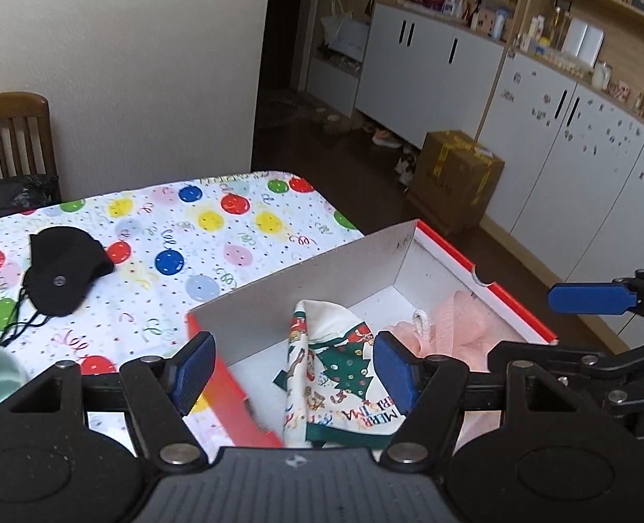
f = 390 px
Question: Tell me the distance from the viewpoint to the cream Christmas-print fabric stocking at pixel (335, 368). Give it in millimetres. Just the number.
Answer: 386

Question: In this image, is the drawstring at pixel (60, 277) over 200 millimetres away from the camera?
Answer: Yes

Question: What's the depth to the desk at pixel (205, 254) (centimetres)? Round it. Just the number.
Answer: 48

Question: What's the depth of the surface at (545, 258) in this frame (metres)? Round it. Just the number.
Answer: 1.74

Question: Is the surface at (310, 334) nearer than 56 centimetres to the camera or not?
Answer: Yes

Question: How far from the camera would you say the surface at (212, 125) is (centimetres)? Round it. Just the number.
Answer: 126

